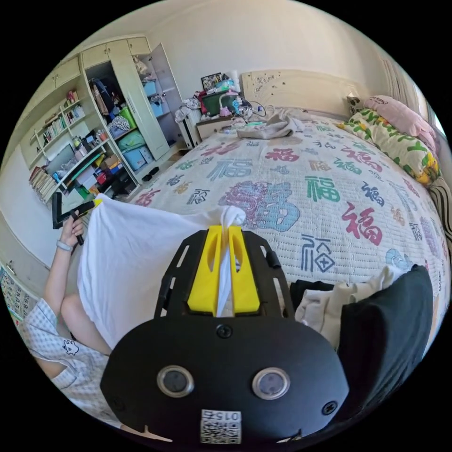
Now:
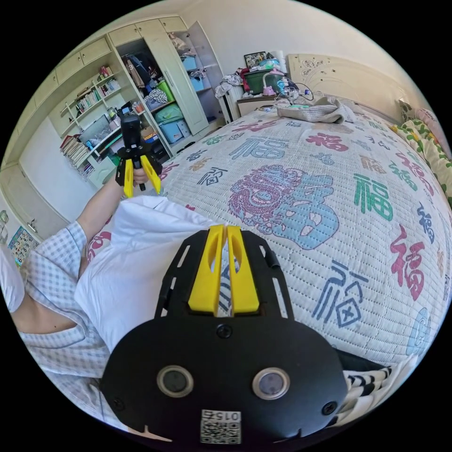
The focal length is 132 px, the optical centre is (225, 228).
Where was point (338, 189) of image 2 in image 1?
[294, 190]
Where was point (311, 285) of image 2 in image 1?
[293, 251]
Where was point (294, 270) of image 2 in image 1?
[279, 245]
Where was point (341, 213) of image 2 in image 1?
[300, 205]
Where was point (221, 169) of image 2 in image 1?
[204, 190]
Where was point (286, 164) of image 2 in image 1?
[254, 179]
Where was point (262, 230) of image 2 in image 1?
[250, 227]
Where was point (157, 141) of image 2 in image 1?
[122, 169]
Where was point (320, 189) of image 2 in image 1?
[282, 192]
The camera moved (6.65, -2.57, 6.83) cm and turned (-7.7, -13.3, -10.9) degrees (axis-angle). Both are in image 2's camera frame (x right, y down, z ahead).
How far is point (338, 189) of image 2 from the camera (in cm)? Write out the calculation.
Same point in image 1: (294, 190)
Lens distortion: too large to triangulate
Depth ≈ 18.7 cm
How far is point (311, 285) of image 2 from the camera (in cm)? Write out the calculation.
Same point in image 1: (293, 251)
Lens distortion: too large to triangulate
Depth ≈ 13.2 cm
